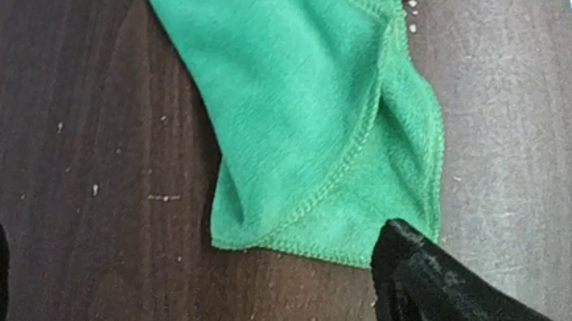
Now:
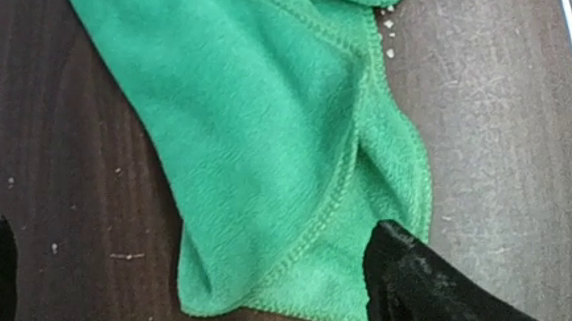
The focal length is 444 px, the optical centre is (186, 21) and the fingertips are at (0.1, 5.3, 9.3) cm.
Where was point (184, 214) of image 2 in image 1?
[224, 149]
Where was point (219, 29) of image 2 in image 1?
out of view
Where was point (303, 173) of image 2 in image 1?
[331, 121]
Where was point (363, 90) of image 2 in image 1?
[386, 41]
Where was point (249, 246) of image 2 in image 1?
[280, 181]
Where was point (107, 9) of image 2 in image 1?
out of view
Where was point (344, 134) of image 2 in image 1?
[369, 84]
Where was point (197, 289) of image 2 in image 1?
[229, 222]
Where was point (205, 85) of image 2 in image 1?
[251, 37]
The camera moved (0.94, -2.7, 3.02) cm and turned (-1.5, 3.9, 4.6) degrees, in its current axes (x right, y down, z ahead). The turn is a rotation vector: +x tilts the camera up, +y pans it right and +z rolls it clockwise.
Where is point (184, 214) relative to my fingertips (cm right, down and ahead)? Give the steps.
Match in image 1: (224, 149)
Lens distortion: too large to triangulate
Depth ≈ 18.2 cm
Right of the camera ≈ -0.1 cm
Down from the camera ≈ 8.4 cm
Offset = (right, down, depth) − fingertips = (-0.1, 8.4, 18.2) − (0.1, 5.3, 9.3) = (-0.2, 3.1, 8.9) cm
Is that point where the fingertips would close? no
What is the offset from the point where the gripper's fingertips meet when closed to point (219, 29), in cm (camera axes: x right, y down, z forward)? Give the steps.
Match in image 1: out of view, so can't triangulate
Depth ≈ 20.3 cm
Right of the camera = (x − centre x) × depth / focal length = (219 − 186) × 20.3 / 444 = 1.5 cm
Down from the camera = (y − centre y) × depth / focal length = (29 − 21) × 20.3 / 444 = 0.4 cm
Offset = (right, down, depth) − fingertips = (1.5, 0.4, 20.3) − (0.1, 5.3, 9.3) = (1.4, -4.9, 11.0) cm
Is that point where the fingertips would close? no
